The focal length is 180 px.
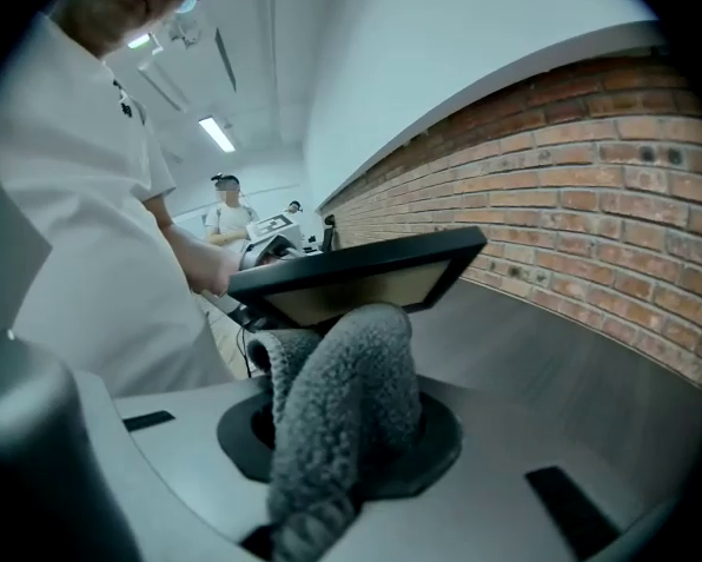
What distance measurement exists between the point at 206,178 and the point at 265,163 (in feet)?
4.594

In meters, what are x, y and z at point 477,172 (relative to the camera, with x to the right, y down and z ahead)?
(0.476, -0.404, 0.528)

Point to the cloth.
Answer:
[355,359]

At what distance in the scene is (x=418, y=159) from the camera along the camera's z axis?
2.606 ft

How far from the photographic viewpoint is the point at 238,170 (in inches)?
127.16

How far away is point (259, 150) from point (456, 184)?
14.421 feet

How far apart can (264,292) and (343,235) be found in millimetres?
2488

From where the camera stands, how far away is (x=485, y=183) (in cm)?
51.3

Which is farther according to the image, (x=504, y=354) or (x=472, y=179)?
(x=472, y=179)

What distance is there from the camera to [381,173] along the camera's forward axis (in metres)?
1.174

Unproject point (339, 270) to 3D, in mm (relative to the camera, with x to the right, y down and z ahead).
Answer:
(-6, -6, 92)

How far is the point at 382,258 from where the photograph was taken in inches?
3.64

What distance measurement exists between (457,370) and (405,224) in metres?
0.936

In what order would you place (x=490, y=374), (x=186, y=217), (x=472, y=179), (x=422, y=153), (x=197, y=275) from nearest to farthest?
1. (x=197, y=275)
2. (x=490, y=374)
3. (x=472, y=179)
4. (x=422, y=153)
5. (x=186, y=217)

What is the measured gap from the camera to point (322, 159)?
2071 mm

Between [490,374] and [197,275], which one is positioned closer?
[197,275]

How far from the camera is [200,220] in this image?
3171 millimetres

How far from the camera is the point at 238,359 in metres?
1.564
